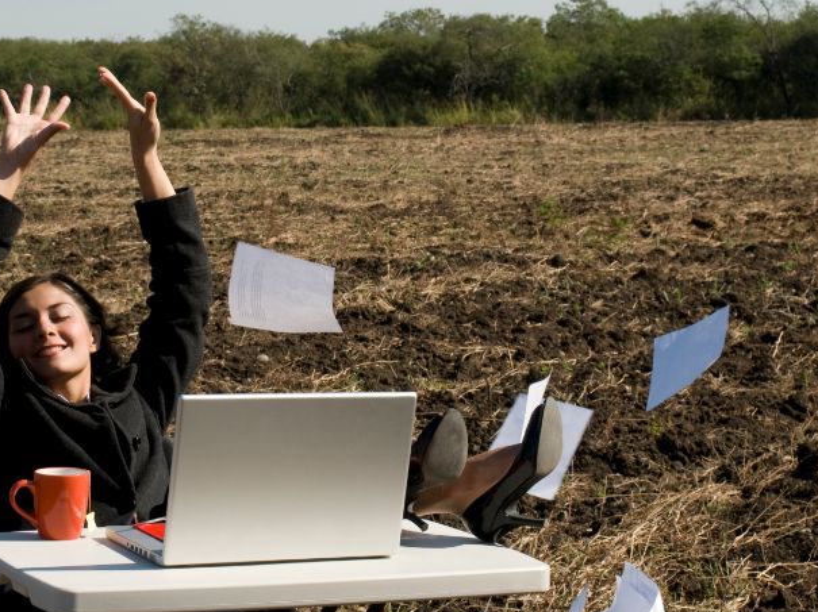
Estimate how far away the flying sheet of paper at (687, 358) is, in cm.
304.1
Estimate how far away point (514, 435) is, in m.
3.22
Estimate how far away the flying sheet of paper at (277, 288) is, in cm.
289.1
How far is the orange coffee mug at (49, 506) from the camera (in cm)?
254.5
